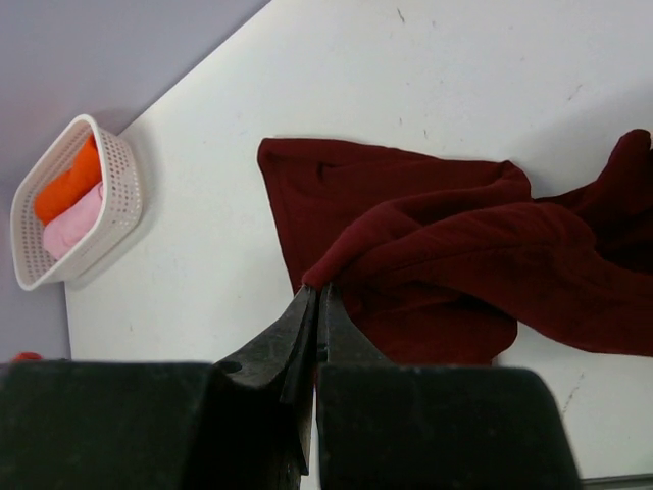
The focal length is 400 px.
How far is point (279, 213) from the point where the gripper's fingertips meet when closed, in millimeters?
419

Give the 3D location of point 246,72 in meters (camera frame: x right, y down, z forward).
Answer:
(-0.138, -0.265, 0.623)

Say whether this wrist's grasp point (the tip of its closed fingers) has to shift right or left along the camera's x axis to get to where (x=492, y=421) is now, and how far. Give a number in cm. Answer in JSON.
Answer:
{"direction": "right", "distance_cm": 1.7}

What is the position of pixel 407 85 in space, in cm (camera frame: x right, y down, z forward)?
(8.7, -18.8, 47.6)

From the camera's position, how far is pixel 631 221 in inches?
12.93

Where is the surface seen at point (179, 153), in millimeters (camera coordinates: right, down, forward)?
(-271, -155, 694)

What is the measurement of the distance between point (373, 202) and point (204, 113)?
367 mm

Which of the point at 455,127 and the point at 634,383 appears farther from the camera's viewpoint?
the point at 455,127

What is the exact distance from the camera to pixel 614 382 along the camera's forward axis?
1.138 feet

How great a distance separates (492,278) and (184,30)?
610 mm

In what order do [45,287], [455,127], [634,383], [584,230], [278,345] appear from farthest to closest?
[45,287] → [455,127] → [634,383] → [584,230] → [278,345]

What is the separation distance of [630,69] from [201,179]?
1.879ft

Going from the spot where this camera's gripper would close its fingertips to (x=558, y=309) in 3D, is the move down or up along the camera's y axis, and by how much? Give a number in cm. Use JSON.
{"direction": "down", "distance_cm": 3.4}

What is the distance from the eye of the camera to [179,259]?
669 millimetres

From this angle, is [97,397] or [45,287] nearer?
[97,397]

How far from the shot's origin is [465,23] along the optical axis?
0.446m

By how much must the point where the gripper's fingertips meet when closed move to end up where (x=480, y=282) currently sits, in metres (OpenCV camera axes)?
(0.103, 0.008, 0.120)

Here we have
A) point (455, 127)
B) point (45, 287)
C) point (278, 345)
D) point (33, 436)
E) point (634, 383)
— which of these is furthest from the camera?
point (45, 287)

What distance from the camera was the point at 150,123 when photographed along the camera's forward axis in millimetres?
746

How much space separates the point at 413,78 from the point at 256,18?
1.000ft

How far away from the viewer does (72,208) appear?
2.525 ft

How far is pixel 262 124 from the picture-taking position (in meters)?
0.595

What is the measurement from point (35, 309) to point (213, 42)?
0.650 metres

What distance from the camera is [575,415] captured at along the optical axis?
360 millimetres

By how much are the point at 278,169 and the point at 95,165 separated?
0.399m

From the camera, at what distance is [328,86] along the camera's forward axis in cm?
53.8

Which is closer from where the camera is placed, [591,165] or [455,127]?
[591,165]
